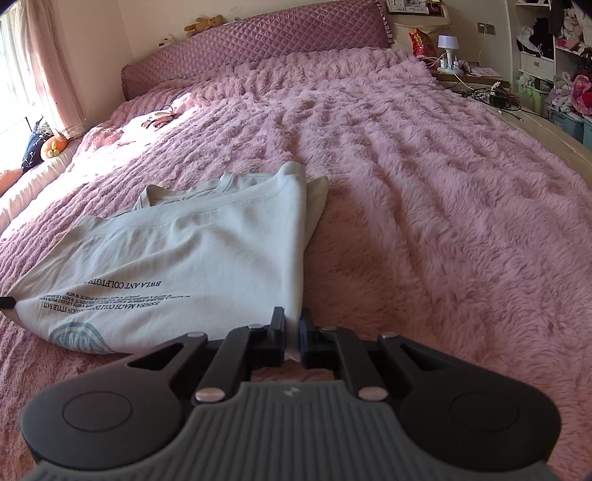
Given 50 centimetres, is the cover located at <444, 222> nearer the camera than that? yes
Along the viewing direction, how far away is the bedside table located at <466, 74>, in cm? Its depth is about 91.6 centimetres.
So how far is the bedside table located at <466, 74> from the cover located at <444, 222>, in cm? Just about 122.0 centimetres.
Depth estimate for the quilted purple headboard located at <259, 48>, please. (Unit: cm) It's 148.9 centimetres away.
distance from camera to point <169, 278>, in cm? 24.3 centimetres from the camera.
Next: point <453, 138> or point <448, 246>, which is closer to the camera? It's point <448, 246>.
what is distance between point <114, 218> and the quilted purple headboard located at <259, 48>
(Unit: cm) Roughly 166.3 centimetres.
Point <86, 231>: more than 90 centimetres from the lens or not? no
